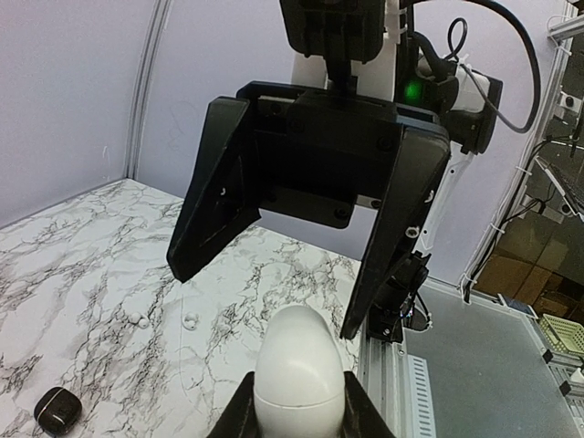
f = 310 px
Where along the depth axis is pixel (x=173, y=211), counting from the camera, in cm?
About 70.3 cm.
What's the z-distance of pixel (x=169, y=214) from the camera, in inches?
Maybe 26.8 in.
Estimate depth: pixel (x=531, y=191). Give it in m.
0.607 m from the camera.
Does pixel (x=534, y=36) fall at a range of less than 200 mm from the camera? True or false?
false
